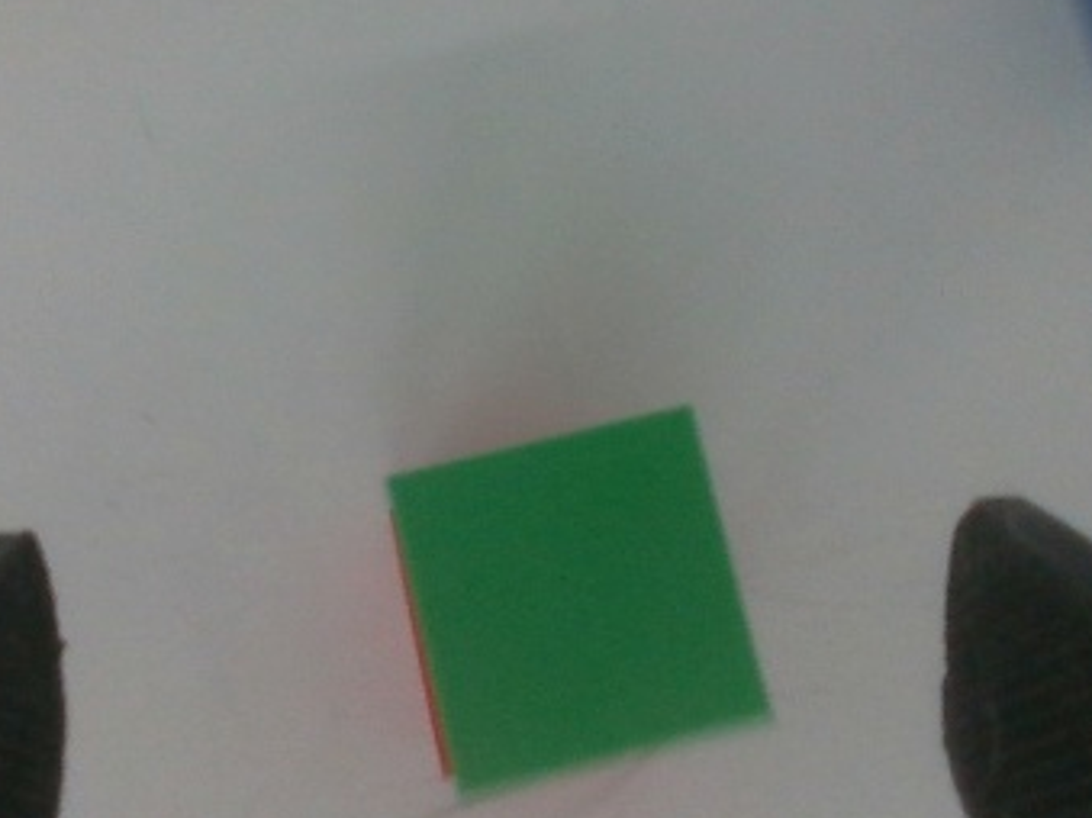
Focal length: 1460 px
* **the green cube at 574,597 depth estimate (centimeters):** 20.6
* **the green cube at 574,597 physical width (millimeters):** 46
